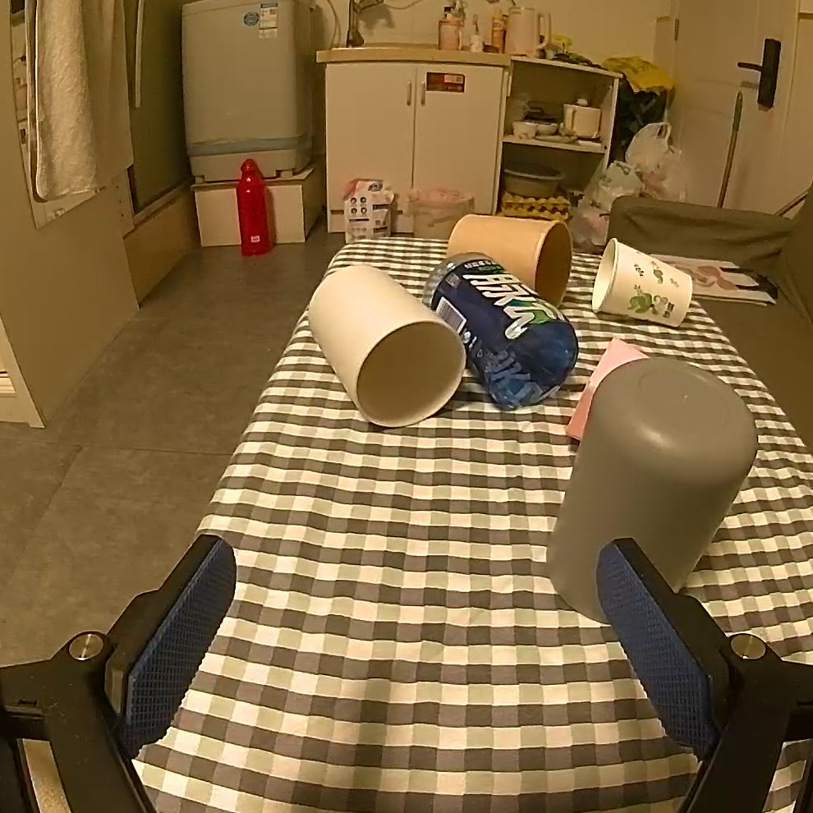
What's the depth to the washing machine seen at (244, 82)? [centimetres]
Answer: 155.5 centimetres
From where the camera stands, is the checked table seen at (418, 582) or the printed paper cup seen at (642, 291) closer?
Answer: The checked table
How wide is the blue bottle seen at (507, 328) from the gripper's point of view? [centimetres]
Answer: 6.0 centimetres
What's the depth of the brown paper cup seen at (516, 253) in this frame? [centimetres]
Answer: 38.2 centimetres
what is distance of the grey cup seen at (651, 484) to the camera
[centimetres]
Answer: 15.5 centimetres
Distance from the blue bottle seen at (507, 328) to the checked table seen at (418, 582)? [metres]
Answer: 0.152 metres
